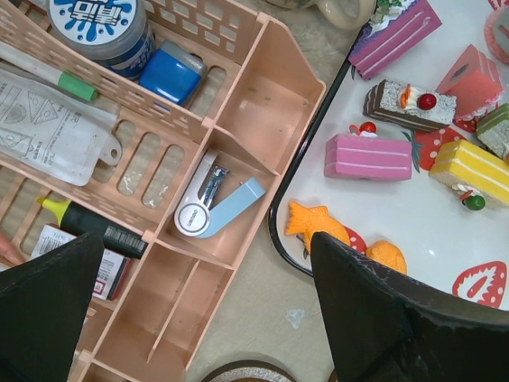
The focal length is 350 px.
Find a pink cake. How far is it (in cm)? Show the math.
Location: (367, 157)
Opposite edges: (325, 154), (412, 161)
Apparent size = √((412 - 325)² + (161 - 154)²) = 87 px
Real size ≈ 7.0 cm
Distance from the camera = focal length · real size / apparent size = 350 · 7.0 / 87 = 28.2 cm
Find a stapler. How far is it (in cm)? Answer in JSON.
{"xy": [233, 208], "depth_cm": 25.7}
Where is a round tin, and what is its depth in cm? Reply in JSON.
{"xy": [96, 4], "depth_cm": 23.8}
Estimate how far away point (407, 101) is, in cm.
28.1
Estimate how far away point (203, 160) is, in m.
0.258
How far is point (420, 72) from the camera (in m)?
0.327
